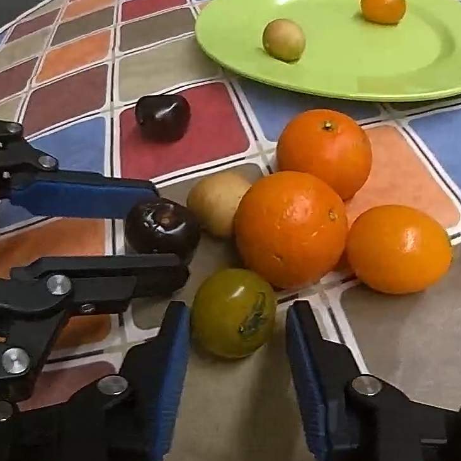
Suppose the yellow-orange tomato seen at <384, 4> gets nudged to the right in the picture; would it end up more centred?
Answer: No
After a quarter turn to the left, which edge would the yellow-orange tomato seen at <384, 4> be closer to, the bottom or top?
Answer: Top
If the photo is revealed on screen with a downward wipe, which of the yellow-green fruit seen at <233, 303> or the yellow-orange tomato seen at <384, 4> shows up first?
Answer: The yellow-orange tomato
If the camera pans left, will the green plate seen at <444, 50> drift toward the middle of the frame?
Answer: No
